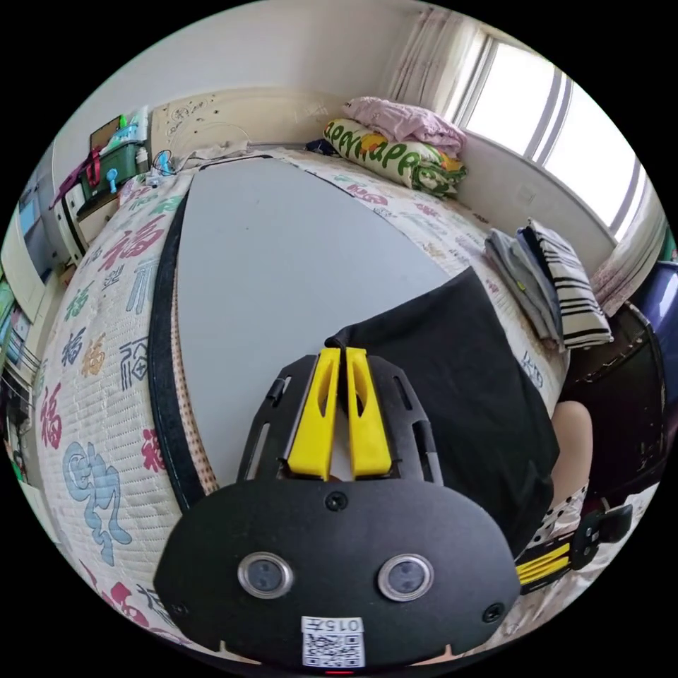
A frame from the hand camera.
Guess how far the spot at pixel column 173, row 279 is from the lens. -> 29.2cm
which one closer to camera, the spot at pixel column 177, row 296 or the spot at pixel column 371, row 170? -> the spot at pixel column 177, row 296
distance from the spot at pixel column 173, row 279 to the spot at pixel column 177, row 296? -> 6.7cm
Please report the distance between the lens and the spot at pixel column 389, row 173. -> 106.4cm
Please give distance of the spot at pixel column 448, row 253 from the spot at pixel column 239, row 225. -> 63.0cm
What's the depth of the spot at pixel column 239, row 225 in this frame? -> 40.5cm
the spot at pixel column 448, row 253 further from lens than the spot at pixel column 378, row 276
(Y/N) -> Y
